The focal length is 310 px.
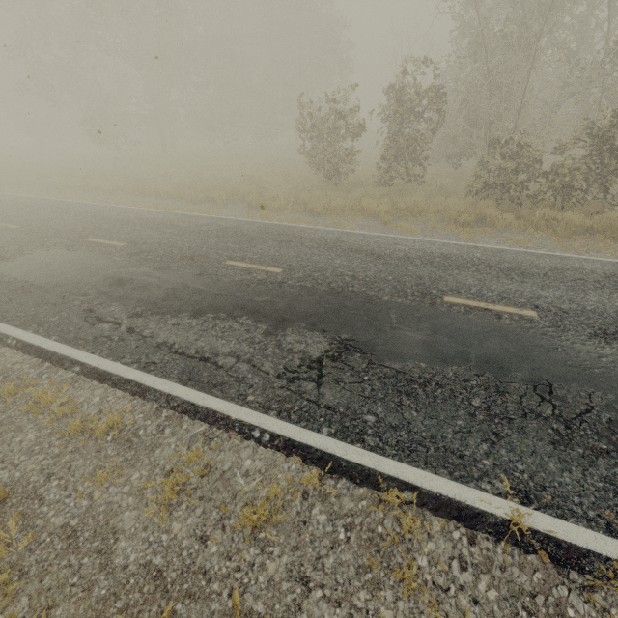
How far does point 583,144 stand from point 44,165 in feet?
103

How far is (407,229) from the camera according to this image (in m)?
10.2

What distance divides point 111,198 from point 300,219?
10.1 m

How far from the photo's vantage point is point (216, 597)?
2.54 meters

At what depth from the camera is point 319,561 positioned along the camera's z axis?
2.73 meters

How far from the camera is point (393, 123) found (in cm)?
1272

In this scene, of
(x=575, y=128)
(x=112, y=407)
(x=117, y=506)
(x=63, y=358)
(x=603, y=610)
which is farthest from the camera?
(x=575, y=128)

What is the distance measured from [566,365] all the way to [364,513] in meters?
3.54

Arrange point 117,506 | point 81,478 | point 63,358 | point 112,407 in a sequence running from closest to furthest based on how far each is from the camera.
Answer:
point 117,506 < point 81,478 < point 112,407 < point 63,358

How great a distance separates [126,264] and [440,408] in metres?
7.61

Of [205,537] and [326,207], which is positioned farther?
[326,207]

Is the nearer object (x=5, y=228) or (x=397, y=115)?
(x=5, y=228)

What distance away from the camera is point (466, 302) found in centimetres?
575

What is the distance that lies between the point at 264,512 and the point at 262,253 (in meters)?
6.14

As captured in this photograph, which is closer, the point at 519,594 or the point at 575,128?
the point at 519,594

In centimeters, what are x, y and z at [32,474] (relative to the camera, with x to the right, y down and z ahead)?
(-310, 185, 346)

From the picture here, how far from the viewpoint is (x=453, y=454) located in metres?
3.35

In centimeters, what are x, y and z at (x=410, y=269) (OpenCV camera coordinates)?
(231, -89, 702)

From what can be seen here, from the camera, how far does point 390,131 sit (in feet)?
42.2

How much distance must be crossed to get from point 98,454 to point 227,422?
151 centimetres

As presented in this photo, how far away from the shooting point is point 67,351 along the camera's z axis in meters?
5.03

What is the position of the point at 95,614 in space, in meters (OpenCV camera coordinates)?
(-1.71, 2.45, 2.47)
